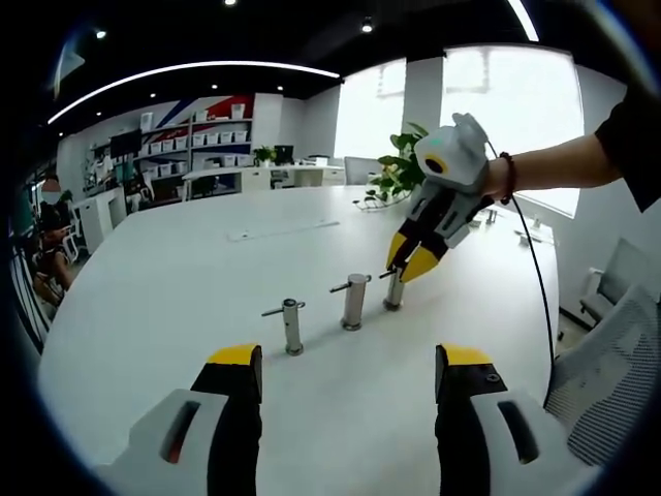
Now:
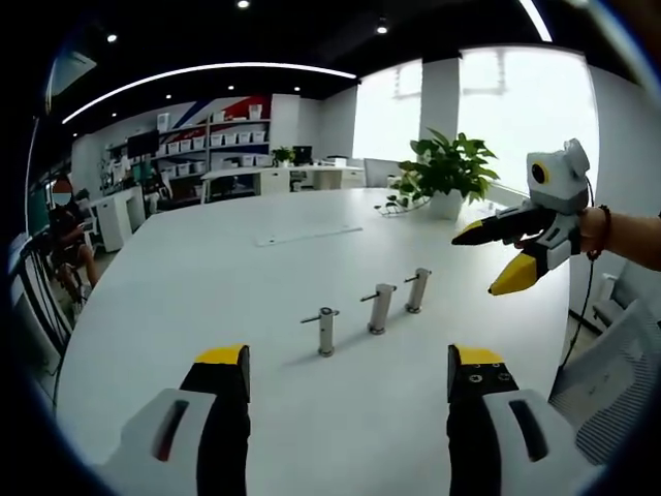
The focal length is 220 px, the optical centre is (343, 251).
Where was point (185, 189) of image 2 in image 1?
[167, 190]
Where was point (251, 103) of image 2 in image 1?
[234, 103]
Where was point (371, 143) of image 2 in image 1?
[352, 140]
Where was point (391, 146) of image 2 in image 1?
[373, 143]
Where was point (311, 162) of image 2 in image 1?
[292, 162]
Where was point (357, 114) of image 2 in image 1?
[340, 113]
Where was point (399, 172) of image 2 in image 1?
[379, 168]
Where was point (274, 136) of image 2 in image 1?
[255, 136]
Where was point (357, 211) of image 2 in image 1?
[336, 206]
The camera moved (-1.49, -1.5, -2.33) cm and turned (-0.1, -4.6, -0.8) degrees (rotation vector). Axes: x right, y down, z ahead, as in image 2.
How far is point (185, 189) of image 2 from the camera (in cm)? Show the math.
Same point in image 1: (167, 190)
Lens distortion: too large to triangulate
Depth ≈ 381.0 cm
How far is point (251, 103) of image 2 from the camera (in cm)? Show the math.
Same point in image 1: (234, 103)
Lens distortion: too large to triangulate
Depth ≈ 413.6 cm
